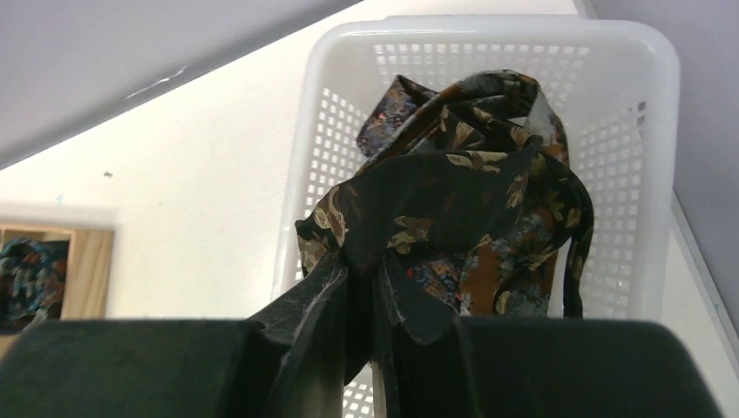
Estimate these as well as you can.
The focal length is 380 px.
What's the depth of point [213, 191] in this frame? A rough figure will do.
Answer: Looks like 438 millimeters.
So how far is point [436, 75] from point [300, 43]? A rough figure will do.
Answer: About 183 millimeters apart.
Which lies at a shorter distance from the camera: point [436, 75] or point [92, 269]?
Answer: Point [436, 75] is nearer.
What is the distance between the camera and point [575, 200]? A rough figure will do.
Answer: The depth is 303 millimeters.
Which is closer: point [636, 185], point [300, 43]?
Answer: That's point [636, 185].
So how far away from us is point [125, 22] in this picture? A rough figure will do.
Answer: Close to 353 millimeters.
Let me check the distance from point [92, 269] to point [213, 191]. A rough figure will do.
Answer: Best guess: 178 millimeters.
